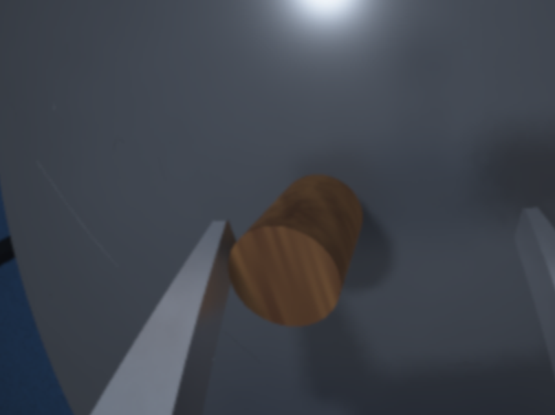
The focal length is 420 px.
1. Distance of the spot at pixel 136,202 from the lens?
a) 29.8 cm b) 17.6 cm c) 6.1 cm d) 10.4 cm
b
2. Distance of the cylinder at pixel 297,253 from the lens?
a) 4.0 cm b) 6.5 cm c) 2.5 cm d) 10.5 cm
d
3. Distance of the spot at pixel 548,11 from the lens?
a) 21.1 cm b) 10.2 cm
b
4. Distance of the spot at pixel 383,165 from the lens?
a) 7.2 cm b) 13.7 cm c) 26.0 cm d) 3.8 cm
b
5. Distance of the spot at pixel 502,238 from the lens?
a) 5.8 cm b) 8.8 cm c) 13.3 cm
c
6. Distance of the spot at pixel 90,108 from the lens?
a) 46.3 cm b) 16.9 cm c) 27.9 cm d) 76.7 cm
b
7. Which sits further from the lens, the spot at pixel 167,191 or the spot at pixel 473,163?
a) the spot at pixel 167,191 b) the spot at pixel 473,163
a
